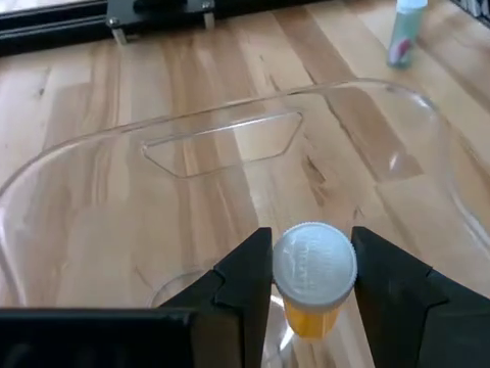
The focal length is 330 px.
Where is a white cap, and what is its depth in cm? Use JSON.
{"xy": [312, 263], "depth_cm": 9.4}
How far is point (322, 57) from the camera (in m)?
0.35
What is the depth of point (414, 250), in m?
0.21
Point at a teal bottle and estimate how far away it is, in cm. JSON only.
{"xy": [404, 30], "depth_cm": 31.5}
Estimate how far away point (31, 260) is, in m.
0.22
